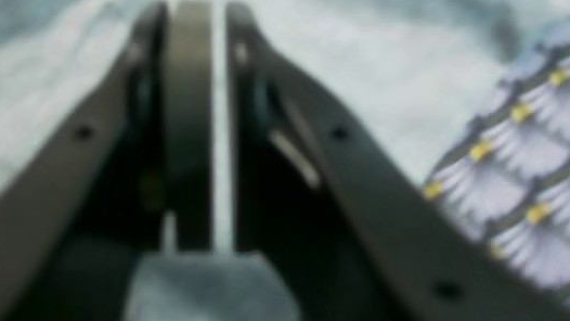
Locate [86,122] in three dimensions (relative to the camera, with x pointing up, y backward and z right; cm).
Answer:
(0.6, -8.4, -2.9)

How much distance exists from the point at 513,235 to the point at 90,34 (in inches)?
6.54

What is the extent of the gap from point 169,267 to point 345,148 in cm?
12.9

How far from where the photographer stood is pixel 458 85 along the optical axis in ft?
0.786

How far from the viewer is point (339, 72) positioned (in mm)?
227

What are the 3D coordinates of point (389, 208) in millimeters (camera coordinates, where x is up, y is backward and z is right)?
(-5, -71, 12)

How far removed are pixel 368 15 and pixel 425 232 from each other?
0.183 m

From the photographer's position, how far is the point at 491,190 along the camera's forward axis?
0.747 feet

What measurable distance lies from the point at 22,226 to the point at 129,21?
0.159m

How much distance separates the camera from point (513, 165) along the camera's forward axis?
0.767 feet

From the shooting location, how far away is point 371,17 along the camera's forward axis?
23.8cm

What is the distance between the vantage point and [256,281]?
0.204 meters

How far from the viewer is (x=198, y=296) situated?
0.199m

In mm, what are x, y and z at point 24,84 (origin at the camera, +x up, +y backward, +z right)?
(26, -193, -89)

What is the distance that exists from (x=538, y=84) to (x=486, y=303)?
0.211m

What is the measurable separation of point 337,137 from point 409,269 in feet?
0.084

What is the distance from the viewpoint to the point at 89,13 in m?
0.207

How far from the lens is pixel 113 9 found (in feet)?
0.689
